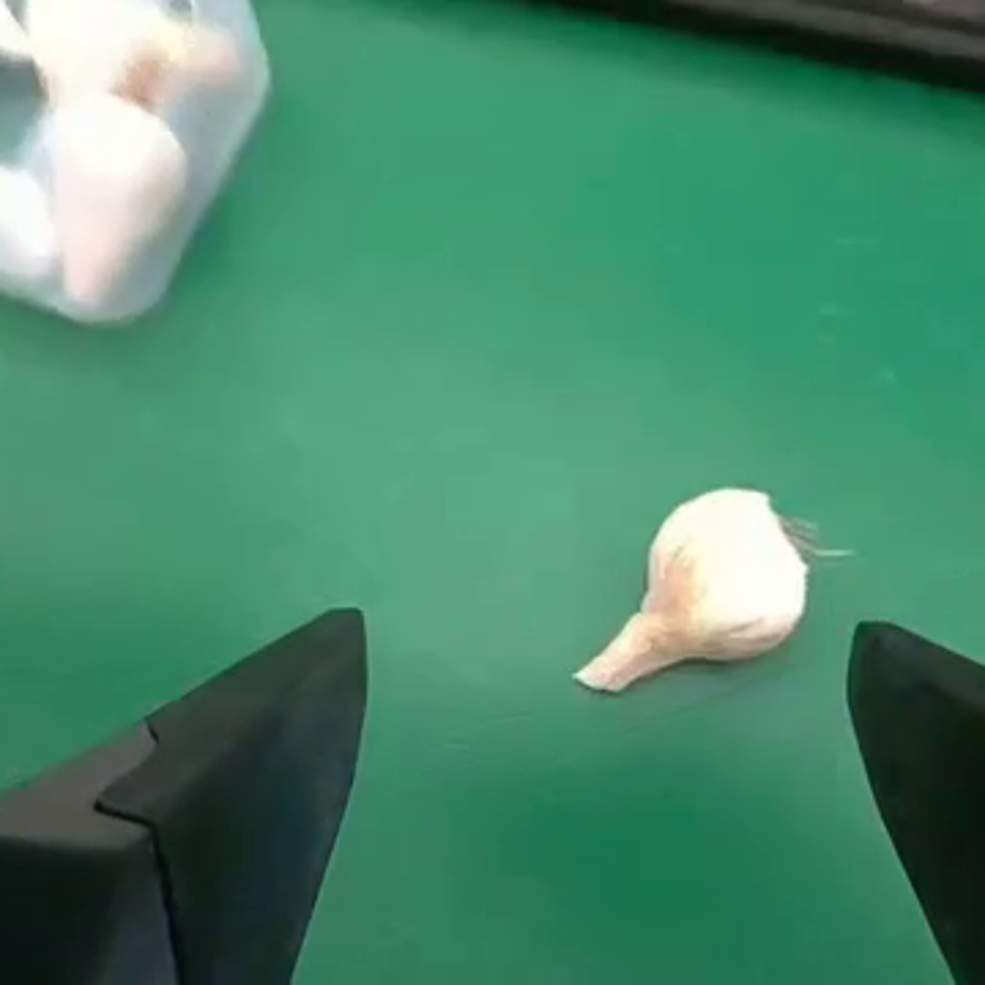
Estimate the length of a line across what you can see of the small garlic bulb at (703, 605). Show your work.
Actual size: about 3.7 cm
Edge pixels: (649, 574), (772, 645)
Apparent size = sqrt((772 - 649)^2 + (645 - 574)^2) = 142 px
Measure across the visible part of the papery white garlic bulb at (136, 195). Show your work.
Actual size: about 3.9 cm
Edge pixels: (56, 208), (184, 189)
Apparent size = sqrt((184 - 56)^2 + (208 - 189)^2) = 129 px
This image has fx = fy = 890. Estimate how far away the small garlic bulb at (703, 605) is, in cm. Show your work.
Distance from the camera = focal length * actual size / apparent size = 890 * 3.7 / 142 = 23.2 cm
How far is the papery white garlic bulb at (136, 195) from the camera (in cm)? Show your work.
Distance from the camera = focal length * actual size / apparent size = 890 * 3.9 / 129 = 26.9 cm
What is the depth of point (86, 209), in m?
0.279
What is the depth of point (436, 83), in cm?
32.1
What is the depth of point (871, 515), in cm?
27.1
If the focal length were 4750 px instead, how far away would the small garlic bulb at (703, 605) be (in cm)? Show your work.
Distance from the camera = focal length * actual size / apparent size = 4750 * 3.7 / 142 = 123.8 cm
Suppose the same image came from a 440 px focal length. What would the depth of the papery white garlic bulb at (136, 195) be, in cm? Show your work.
Distance from the camera = focal length * actual size / apparent size = 440 * 3.9 / 129 = 13.3 cm
